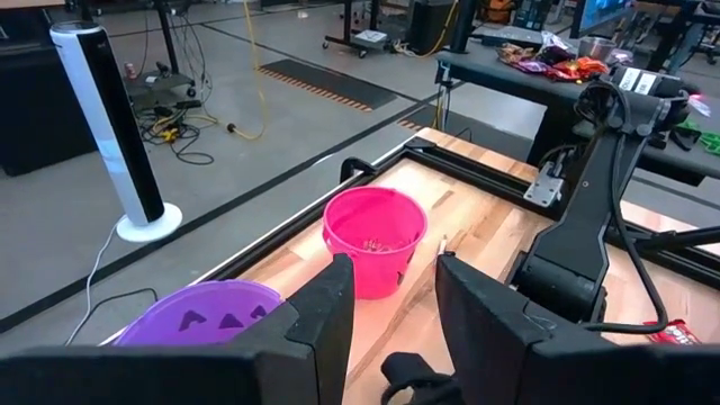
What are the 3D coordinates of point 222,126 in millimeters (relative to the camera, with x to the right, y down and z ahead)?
(-1069, -601, 2756)

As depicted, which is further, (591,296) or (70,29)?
(70,29)

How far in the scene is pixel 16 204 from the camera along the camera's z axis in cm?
192.5

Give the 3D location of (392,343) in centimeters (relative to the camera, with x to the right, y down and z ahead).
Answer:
(3.9, 18.5, 48.8)

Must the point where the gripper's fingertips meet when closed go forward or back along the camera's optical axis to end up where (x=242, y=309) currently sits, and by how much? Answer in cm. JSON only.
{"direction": "forward", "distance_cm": 29.4}

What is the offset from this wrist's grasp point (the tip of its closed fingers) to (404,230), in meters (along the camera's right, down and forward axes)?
(0.054, 0.019, 0.461)

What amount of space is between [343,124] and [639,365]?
116.55 inches

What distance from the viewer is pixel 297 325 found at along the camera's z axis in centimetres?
6.5

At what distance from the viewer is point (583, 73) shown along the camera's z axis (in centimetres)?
95.7

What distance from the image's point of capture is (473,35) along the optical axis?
1.193 meters

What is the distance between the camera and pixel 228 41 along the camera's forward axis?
14.378 ft

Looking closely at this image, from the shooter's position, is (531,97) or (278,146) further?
(278,146)

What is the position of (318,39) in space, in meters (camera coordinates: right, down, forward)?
(-0.570, -2.133, 4.670)

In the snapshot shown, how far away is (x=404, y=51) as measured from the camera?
14.743 ft

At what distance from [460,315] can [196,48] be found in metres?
4.492

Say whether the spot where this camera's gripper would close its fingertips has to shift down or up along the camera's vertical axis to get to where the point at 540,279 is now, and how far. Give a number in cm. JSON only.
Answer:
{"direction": "down", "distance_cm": 4.6}

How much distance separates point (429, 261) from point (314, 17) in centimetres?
578.0

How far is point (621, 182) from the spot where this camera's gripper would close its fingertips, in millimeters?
324

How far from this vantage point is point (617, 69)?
40.4 cm

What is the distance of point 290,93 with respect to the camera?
3.317 meters

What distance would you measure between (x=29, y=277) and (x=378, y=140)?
211.2 cm

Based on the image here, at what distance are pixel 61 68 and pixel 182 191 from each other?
3.340 ft

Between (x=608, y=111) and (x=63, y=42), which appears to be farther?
(x=63, y=42)

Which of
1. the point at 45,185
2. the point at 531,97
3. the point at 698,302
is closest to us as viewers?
the point at 698,302

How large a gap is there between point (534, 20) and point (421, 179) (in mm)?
4766

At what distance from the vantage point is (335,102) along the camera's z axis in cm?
321.9

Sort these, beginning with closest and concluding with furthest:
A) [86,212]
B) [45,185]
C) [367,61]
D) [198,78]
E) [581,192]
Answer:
[581,192]
[86,212]
[45,185]
[198,78]
[367,61]
